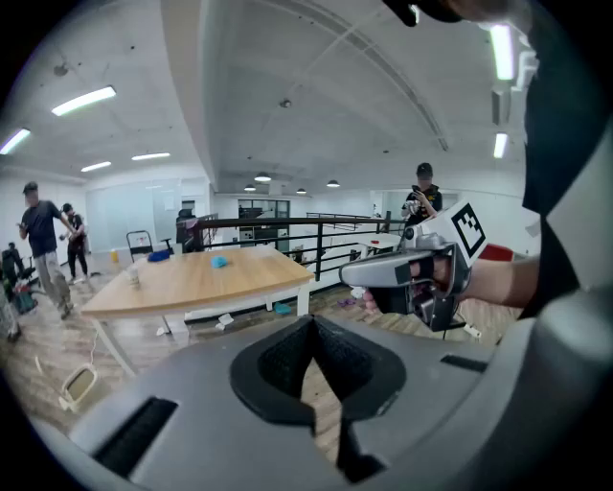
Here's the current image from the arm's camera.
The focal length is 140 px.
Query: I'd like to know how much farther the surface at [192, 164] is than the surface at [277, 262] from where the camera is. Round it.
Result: 3.0 metres
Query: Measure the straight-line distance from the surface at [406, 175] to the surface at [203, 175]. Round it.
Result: 7.8 metres
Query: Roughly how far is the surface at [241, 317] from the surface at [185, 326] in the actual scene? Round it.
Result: 0.6 metres
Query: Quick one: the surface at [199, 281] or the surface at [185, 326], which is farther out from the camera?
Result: the surface at [185, 326]
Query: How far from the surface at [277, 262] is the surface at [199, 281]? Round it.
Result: 0.5 metres
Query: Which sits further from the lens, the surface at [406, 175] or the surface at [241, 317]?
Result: the surface at [406, 175]
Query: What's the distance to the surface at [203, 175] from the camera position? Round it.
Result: 4.4 metres
